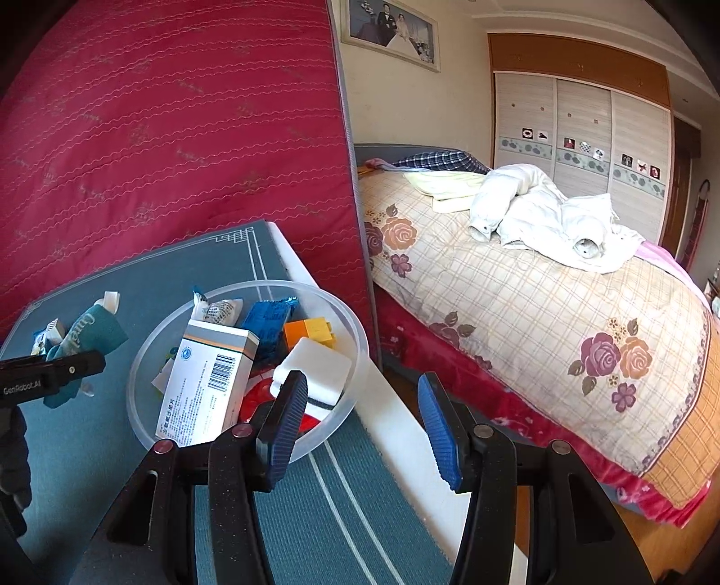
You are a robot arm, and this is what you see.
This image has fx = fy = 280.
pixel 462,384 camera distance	844 mm
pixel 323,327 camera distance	246 mm
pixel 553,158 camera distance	2291 mm
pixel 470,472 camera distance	60 mm
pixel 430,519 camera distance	137 mm
